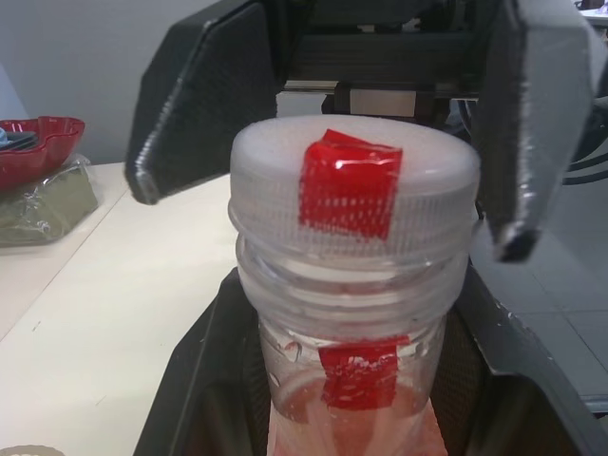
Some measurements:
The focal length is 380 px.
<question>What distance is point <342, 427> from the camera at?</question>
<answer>around 2.4 inches</answer>
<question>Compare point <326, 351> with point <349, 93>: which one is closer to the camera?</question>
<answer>point <326, 351></answer>
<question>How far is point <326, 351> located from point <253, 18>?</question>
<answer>around 2.4 inches</answer>
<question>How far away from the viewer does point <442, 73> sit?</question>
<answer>around 3.6 inches</answer>
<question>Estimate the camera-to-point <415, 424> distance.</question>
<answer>around 2.6 inches</answer>
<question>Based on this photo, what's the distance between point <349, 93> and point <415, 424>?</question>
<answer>around 3.2 inches</answer>
